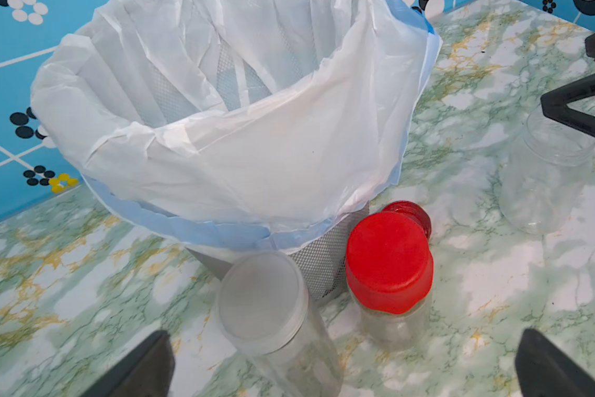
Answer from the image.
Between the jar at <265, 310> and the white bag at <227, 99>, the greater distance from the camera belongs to the white bag.
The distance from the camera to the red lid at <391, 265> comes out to 27 centimeters.
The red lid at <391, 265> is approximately 7 centimeters in width.
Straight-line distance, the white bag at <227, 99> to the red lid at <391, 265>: 26 centimeters.
